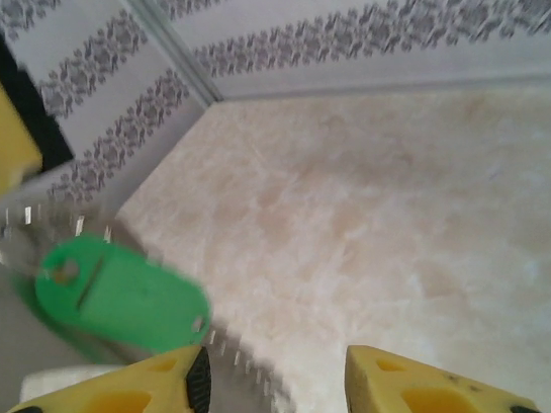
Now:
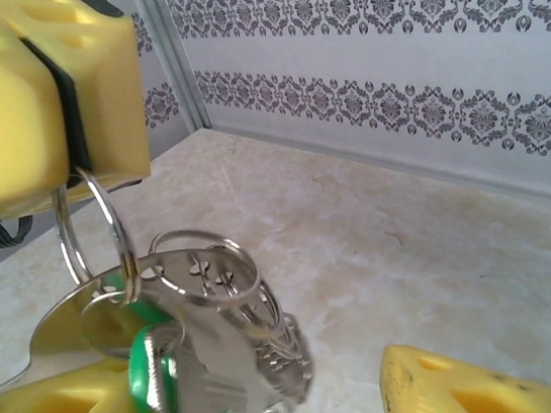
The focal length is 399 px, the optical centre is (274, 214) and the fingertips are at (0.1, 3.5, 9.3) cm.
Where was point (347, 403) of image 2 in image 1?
[370, 323]
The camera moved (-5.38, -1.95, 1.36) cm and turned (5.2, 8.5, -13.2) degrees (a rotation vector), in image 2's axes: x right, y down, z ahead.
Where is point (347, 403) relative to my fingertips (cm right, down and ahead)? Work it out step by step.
Match in image 1: (370, 323)
Lens distortion: small
Corrected for the turn = (370, 323) rotated by (-5.2, -8.5, 13.2) degrees = (280, 373)
Disparity in x = 280 - 347 = -67 px
Pixels from centre = 280 - 274 = 6 px
Depth = (focal length · move right - pixels from centre · move ahead) / disparity = (399 · (-5.38) - 6 · 1.36) / (-67) = (-2146.62 - 8.16) / (-67) = -2154.78 / (-67) = 32.2 cm
Right of the camera = (x - centre x) · depth / focal length = (347 - 274) · 32.2 / 399 = 5.9 cm
Down from the camera = (y - centre y) · depth / focal length = (403 - 214) · 32.2 / 399 = 15.3 cm
From the fingertips = (right, down, depth) - fingertips = (5.9, 15.3, 32.2) - (0.1, 3.5, 9.3) = (5.8, 11.8, 22.9) cm
Between the fingers? no
